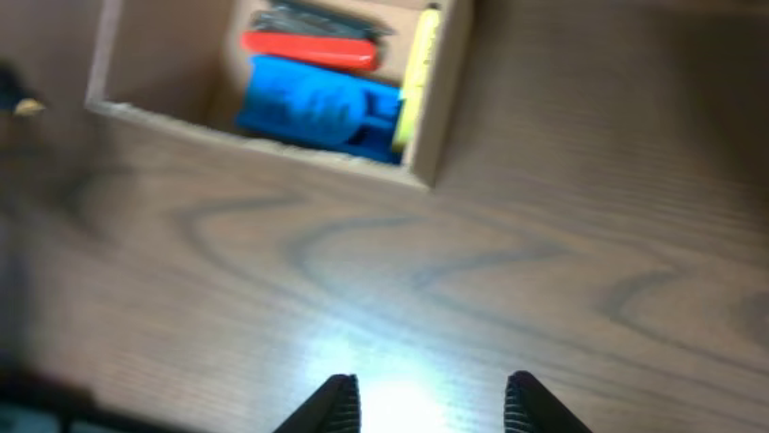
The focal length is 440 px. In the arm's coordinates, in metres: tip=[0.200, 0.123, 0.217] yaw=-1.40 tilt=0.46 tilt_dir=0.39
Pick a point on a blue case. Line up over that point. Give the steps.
Blue case: at (328, 109)
Spot straight below the gripper: (466, 298)
Error right in the picture ~ -0.095 m
Error up in the picture ~ 0.132 m
Picture right, in the arm's axes = (cos(yaw), sin(yaw)) = (cos(-1.40), sin(-1.40)) = (0.170, -0.985)
Picture up, in the arm's axes = (-sin(yaw), cos(yaw)) = (0.985, 0.170)
Move = error right * picture right + error up * picture up = -0.095 * (0.170, -0.985) + 0.132 * (0.985, 0.170) = (0.114, 0.116) m
Goal = tip + move = (0.200, 0.123) + (0.114, 0.116) = (0.314, 0.239) m
Distance to move = sqrt(0.114**2 + 0.116**2) = 0.163 m
Lined up before moving (within 0.02 m)? 0.163 >= 0.02, so no
